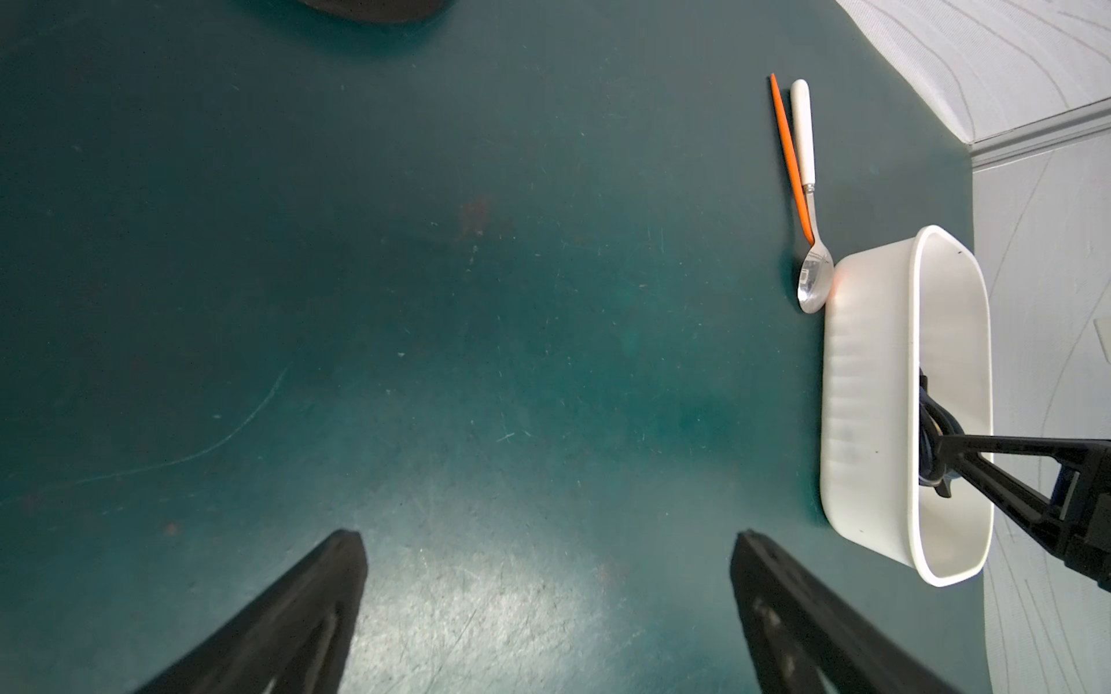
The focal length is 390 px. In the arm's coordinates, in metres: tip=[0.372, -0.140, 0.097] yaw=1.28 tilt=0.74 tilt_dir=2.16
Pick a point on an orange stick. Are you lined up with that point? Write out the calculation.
Orange stick: at (785, 137)
Going straight down, the gripper lands at: (450, 475)
Offset right in the image: about 0.257 m
Offset up in the image: about 0.213 m
Image right, in the arm's axes = (cos(yaw), sin(yaw)) = (cos(1.28), sin(1.28)) = (0.287, 0.958)
Image up, in the arm's axes = (-sin(yaw), cos(yaw)) = (-0.958, 0.287)
Move = offset right * image right + offset up * image up = 0.257 * (0.287, 0.958) + 0.213 * (-0.958, 0.287) = (-0.130, 0.307) m
Target = tip + move = (0.372, -0.140) + (-0.130, 0.307) = (0.242, 0.167) m
Length of the move = sqrt((-0.130)^2 + 0.307^2) = 0.333 m
Lined up (within 0.02 m)? 0.333 >= 0.02, so no
